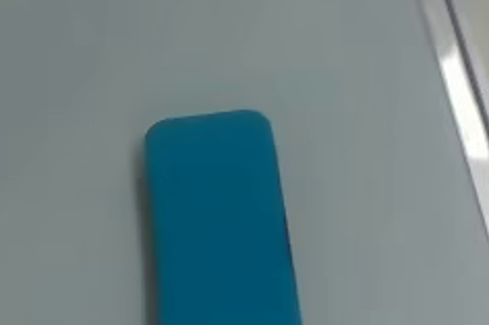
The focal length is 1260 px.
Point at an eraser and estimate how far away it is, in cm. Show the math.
Pixel: (222, 249)
Edges: (150, 259), (288, 244)
Apparent size = √((288 − 150)² + (259 − 244)²) = 139 px
Physical size ≈ 5.2 cm
Distance from the camera = focal length × physical size / apparent size = 1260 × 5.2 / 139 = 47.1 cm
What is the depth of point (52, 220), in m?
0.512
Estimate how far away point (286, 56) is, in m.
0.548
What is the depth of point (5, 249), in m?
0.506
